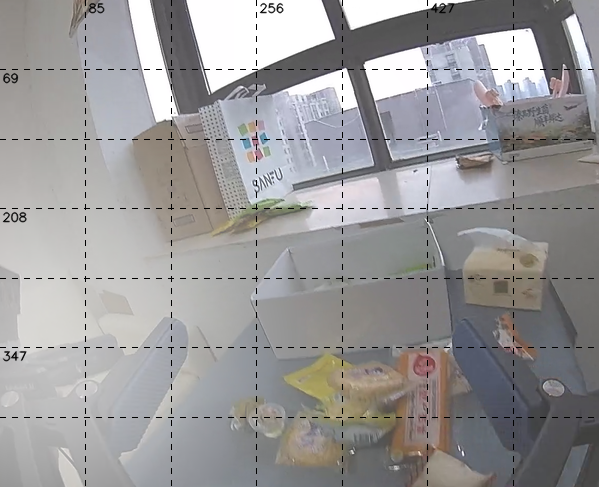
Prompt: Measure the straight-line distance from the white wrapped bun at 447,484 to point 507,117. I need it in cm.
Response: 81.7 centimetres.

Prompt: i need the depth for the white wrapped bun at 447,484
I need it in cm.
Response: 20.3 centimetres.

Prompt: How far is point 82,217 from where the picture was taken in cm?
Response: 109.2 centimetres.

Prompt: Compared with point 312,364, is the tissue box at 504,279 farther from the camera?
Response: No.

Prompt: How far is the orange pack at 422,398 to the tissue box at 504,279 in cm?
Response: 22.9 centimetres.

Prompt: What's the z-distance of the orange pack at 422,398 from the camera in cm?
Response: 29.1 centimetres.

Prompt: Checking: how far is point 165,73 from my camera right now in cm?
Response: 120.9 centimetres.

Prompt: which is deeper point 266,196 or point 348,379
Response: Point 266,196.

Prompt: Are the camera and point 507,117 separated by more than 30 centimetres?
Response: Yes.

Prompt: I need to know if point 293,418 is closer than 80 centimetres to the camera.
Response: Yes.

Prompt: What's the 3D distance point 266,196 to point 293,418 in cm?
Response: 83.3 centimetres.

